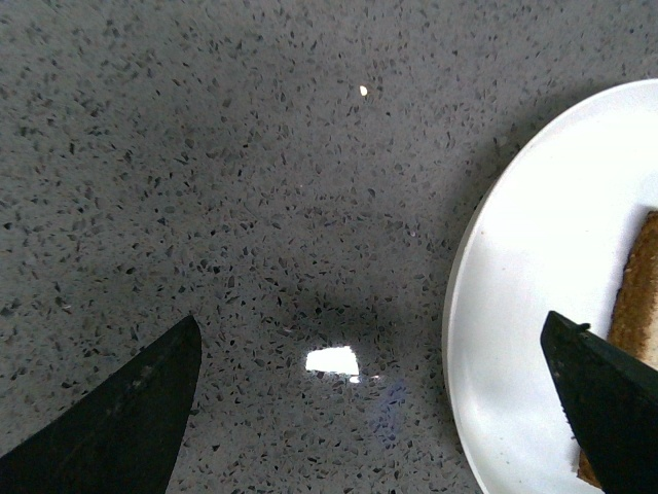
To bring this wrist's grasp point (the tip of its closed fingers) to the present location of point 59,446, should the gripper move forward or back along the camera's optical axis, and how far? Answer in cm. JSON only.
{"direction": "back", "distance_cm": 4.0}

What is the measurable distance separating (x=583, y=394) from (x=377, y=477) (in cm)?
8.1

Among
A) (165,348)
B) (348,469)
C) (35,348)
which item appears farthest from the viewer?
(348,469)

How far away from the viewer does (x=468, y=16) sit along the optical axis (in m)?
0.15

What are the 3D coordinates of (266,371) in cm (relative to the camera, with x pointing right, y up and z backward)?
(-2.0, -3.8, -13.2)

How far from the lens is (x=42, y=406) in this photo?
0.387ft

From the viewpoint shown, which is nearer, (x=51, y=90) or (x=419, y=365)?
(x=51, y=90)

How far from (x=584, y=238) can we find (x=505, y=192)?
0.04m

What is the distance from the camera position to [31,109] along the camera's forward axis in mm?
118

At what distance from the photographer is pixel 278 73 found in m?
0.13

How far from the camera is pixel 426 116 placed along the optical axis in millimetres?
145

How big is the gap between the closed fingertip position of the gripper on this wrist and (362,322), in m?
0.04

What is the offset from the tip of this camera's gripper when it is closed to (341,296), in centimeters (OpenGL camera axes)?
(-0.6, 0.4, -3.6)

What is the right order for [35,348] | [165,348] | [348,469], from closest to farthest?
1. [165,348]
2. [35,348]
3. [348,469]

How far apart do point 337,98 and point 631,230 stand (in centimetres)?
12.8

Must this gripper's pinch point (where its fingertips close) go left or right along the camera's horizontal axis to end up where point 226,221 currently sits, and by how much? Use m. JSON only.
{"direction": "left", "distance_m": 0.043}

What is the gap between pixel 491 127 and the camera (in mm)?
151

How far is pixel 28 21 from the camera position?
11.9 centimetres

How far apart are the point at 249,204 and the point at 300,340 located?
4.7 cm

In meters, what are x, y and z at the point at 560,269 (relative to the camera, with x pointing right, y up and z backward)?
(0.088, -0.006, -0.155)

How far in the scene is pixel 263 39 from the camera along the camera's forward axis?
0.13 meters

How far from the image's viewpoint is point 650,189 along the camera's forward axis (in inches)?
6.45

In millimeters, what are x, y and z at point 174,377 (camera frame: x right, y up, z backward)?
(-32, -26, -84)

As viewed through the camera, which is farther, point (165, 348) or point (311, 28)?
point (311, 28)

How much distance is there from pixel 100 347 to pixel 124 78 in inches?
3.20

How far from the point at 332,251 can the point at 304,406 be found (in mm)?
52

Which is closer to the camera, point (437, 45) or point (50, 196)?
point (50, 196)
